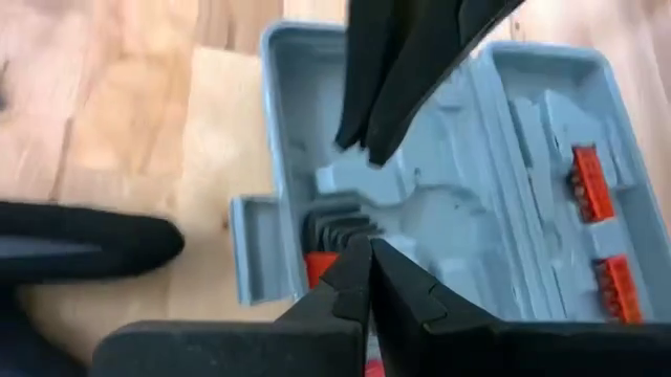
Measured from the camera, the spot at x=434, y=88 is 78 mm away.
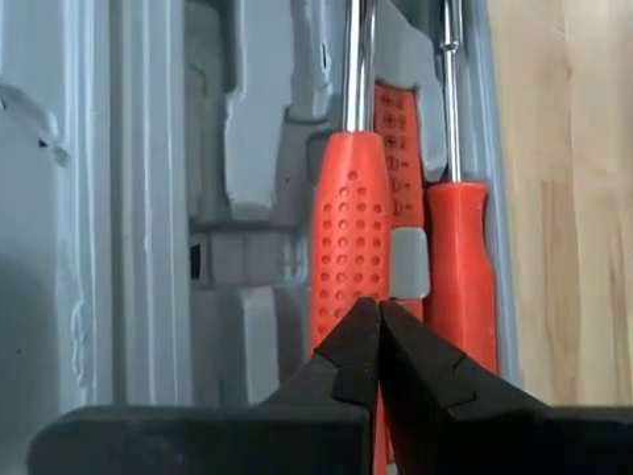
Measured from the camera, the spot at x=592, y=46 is 239 mm away.
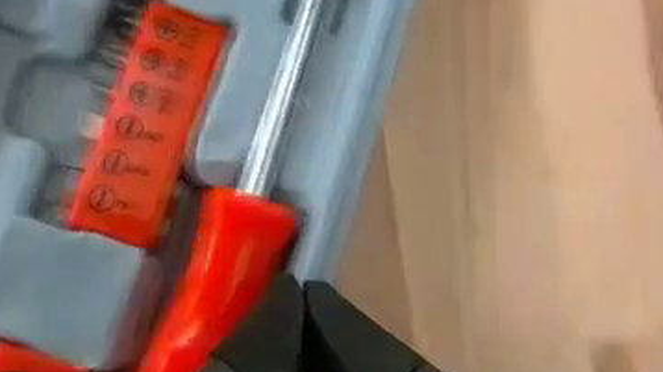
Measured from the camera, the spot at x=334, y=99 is 116 mm away.
